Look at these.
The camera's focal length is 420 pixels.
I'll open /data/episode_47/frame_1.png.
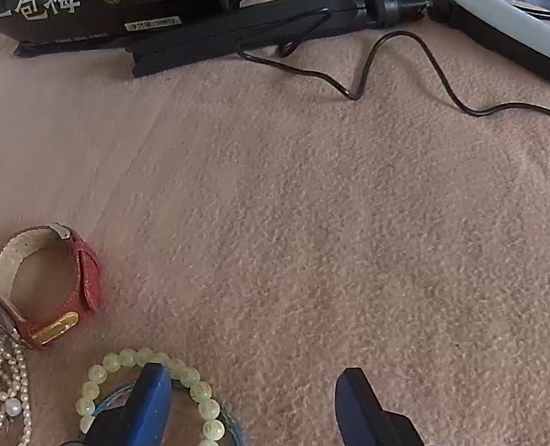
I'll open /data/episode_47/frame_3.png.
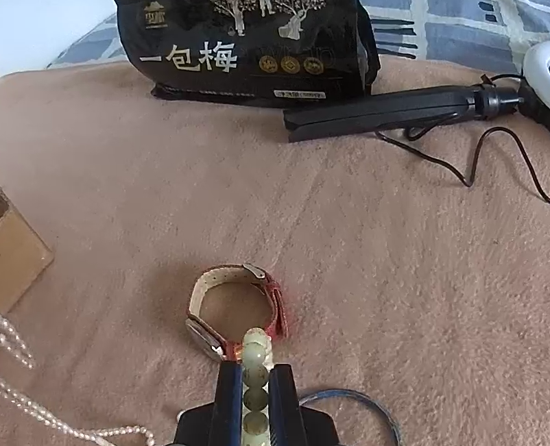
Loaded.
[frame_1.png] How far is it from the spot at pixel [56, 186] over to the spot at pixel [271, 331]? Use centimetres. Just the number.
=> 15.3
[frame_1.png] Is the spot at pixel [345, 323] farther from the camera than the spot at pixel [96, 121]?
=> No.
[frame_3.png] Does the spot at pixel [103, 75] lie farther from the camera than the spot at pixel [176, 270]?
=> Yes.
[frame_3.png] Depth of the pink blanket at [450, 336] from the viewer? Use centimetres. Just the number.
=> 21.9
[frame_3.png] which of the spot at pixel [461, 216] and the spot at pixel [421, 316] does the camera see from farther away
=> spot at pixel [461, 216]
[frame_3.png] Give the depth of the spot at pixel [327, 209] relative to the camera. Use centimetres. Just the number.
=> 29.4
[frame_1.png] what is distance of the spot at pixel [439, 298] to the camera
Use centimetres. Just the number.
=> 16.0
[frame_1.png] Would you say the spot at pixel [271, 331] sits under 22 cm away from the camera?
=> Yes.
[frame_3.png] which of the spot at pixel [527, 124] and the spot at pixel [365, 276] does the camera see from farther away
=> spot at pixel [527, 124]
